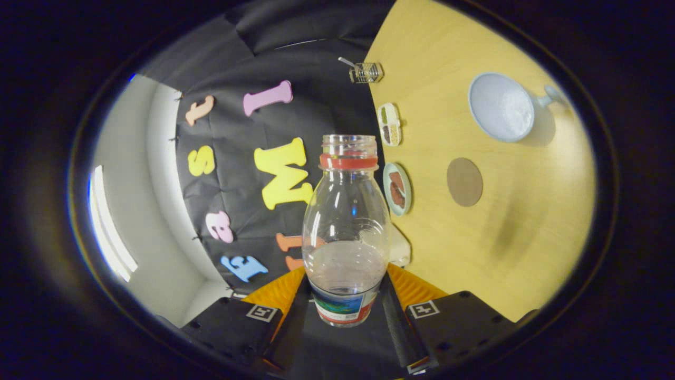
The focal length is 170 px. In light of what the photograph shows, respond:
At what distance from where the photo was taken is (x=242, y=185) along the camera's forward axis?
873 mm

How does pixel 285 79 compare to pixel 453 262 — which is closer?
pixel 453 262

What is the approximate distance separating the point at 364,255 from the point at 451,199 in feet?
1.141

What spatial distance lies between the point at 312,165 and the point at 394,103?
49.0 centimetres

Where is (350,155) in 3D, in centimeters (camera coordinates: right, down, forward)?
(0.4, -2.5, 8.8)

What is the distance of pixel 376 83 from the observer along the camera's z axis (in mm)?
557

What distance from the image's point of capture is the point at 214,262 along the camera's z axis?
102.6cm

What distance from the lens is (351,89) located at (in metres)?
0.708

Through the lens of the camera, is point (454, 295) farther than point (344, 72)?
No

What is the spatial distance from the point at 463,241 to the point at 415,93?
442 millimetres

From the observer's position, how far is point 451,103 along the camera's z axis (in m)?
0.246

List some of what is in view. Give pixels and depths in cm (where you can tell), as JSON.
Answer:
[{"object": "round plate", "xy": [397, 188], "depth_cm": 57.6}, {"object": "wooden table", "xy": [527, 237]}, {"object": "divided snack dish", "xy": [390, 124], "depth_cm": 53.9}, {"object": "pale blue cup", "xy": [501, 108]}, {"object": "small wire rack", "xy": [366, 72]}, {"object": "clear plastic bottle", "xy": [345, 227]}]

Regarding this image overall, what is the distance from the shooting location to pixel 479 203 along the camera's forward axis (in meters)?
0.252

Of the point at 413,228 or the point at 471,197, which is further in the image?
the point at 413,228

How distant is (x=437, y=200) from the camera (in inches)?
15.78

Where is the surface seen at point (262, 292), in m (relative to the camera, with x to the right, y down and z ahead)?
(-0.051, 0.071, 0.086)

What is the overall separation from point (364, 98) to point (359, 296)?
89.0cm

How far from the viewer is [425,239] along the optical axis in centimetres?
48.6
